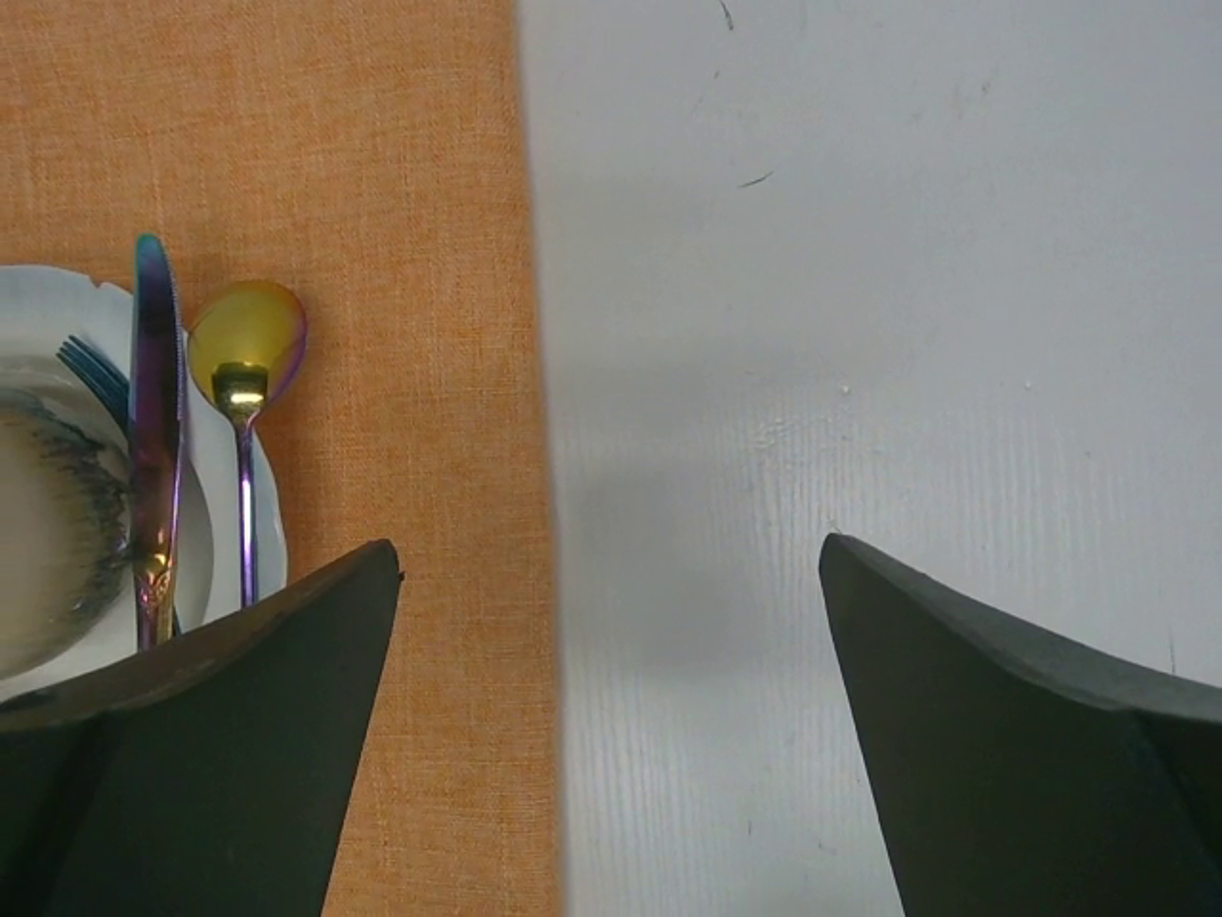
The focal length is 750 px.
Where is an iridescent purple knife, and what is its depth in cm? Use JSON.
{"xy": [159, 373], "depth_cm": 25.6}
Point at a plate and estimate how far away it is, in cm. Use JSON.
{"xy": [48, 304], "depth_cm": 26.5}
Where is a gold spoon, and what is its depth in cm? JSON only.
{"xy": [249, 335], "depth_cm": 25.7}
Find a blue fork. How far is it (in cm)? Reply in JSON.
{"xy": [79, 354], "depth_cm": 26.6}
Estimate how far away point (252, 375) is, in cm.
25.4
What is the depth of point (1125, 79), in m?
0.286
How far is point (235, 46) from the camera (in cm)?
29.2
